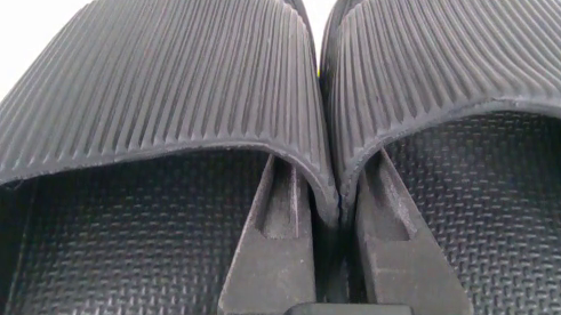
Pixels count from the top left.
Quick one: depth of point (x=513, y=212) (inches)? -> 4.0
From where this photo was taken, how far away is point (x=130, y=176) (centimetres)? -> 11.4
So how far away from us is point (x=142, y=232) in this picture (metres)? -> 0.104
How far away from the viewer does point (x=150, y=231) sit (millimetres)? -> 104
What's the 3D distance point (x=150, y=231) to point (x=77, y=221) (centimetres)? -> 1.9
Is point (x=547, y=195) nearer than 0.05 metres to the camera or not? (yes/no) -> No
